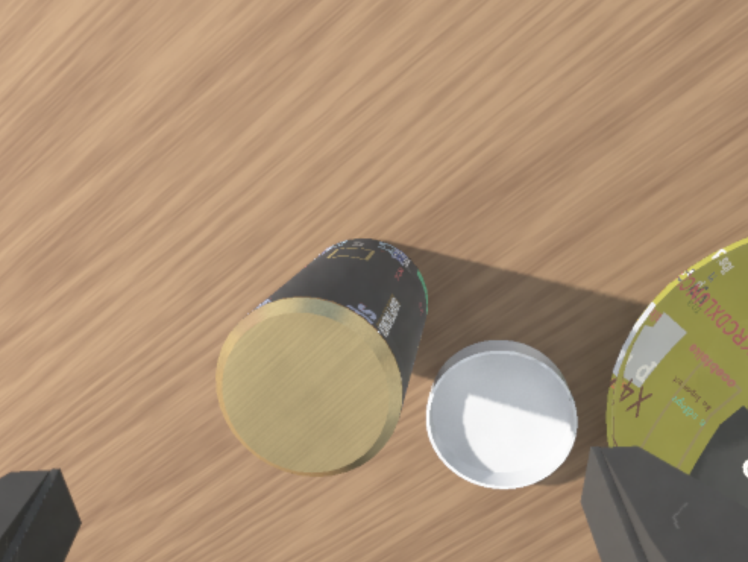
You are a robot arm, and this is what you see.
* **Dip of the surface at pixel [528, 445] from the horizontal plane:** 0°
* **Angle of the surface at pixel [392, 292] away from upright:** 0°
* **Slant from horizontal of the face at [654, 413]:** 35°
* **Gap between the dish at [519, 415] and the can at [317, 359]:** 2.0 centimetres
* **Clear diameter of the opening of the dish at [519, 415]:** 7.2 centimetres
